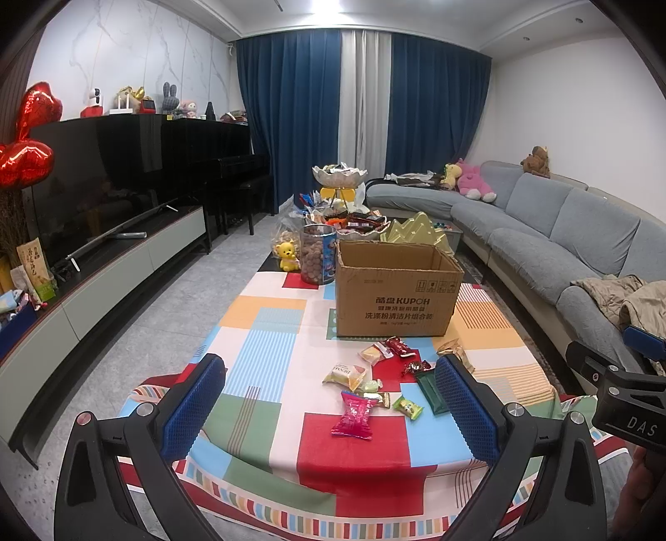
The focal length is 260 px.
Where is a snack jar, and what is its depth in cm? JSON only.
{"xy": [317, 239], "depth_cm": 62.4}
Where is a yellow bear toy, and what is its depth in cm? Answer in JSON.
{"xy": [285, 250], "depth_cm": 72.7}
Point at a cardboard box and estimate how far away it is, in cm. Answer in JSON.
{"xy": [391, 290], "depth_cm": 43.9}
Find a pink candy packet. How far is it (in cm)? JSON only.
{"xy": [352, 423], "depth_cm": 31.2}
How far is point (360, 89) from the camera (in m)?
2.233
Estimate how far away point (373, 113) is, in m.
2.388
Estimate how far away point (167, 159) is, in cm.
148.8
